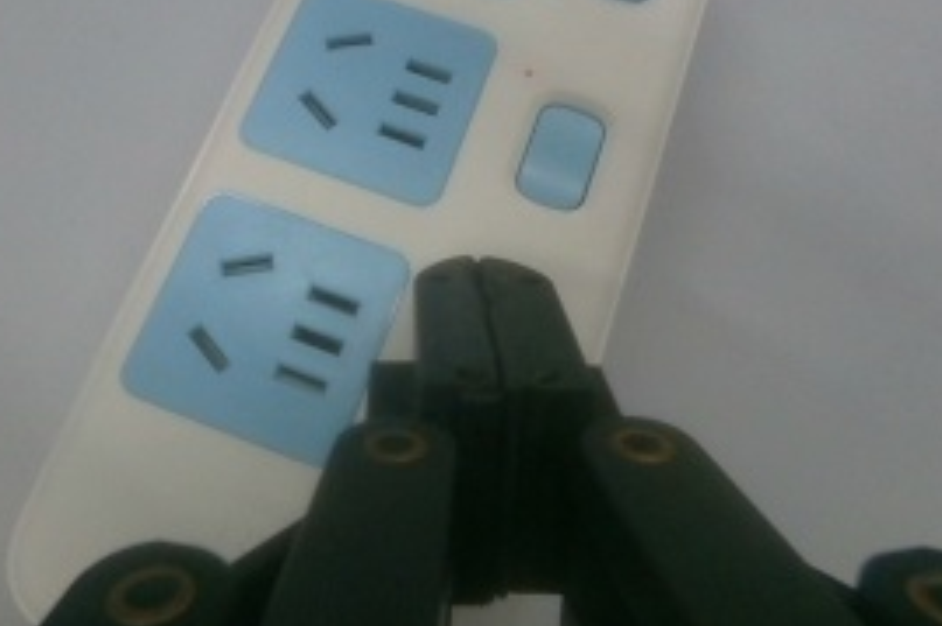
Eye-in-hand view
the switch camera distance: 0.12 metres
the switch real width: 0.01 metres
